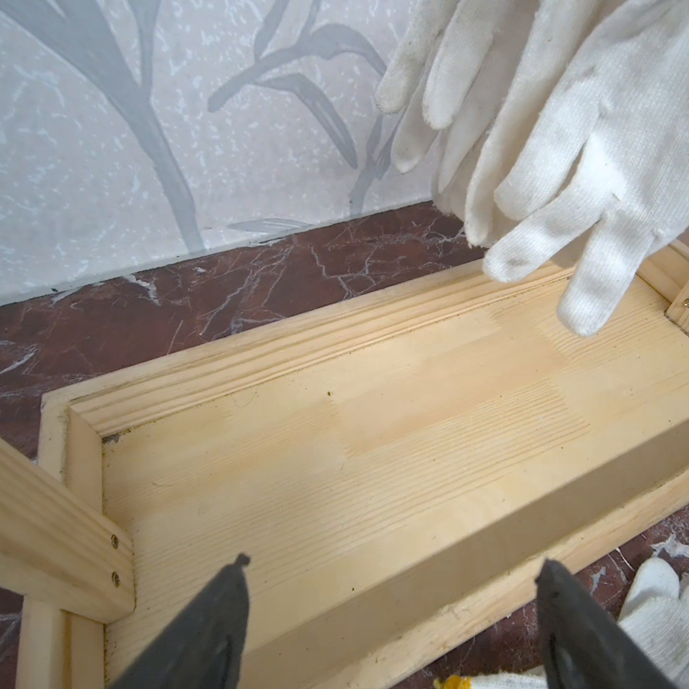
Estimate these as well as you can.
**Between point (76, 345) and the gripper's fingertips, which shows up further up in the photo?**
Point (76, 345) is further up in the photo.

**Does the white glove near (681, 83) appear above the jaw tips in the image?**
Yes.

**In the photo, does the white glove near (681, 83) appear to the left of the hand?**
No

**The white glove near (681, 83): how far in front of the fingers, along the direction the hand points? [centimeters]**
It's 14 centimetres.

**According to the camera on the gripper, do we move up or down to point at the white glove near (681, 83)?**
Head up to aim at the white glove near (681, 83).

